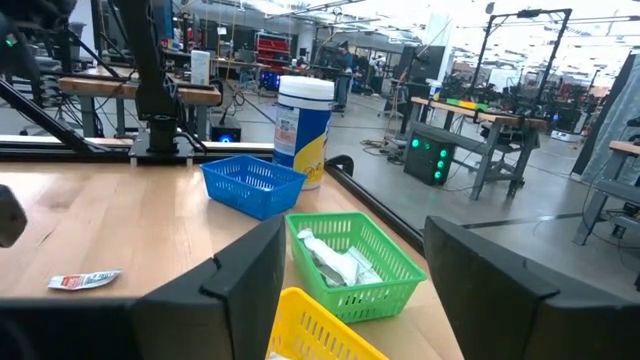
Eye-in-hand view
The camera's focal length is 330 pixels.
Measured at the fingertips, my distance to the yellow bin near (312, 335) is 195 millimetres.
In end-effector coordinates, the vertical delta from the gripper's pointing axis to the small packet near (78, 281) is 165 millimetres down.
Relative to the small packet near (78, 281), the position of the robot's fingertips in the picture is higher.
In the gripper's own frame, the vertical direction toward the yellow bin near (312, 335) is down.
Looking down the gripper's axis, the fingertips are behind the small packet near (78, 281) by 187 millimetres.
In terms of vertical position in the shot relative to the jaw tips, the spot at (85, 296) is further down.
